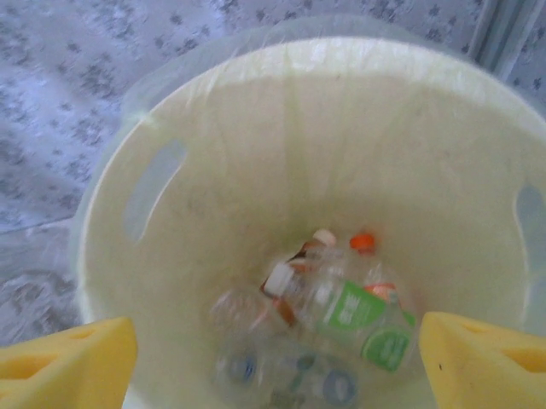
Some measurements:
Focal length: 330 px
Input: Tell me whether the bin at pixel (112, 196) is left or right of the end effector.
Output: left
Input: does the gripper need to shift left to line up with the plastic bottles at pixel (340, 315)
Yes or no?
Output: no
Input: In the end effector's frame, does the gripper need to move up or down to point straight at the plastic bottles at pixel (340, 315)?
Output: down
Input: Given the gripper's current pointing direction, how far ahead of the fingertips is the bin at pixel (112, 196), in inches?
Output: 4.9 in
